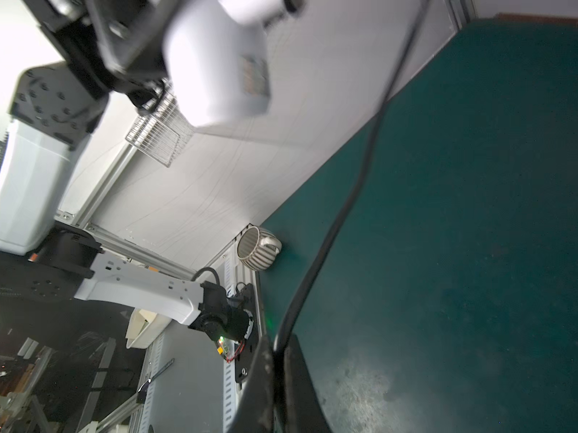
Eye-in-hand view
> From this vantage point, how far off is pixel x=501, y=327?
29.5 cm
> what depth is pixel x=284, y=147 at
66.2 cm
> Compute the depth of pixel x=557, y=256 in camera coordinates.
29.2 cm
> For pixel x=65, y=152 and pixel x=361, y=279, whose distance to the camera is larger?
Pixel x=361, y=279
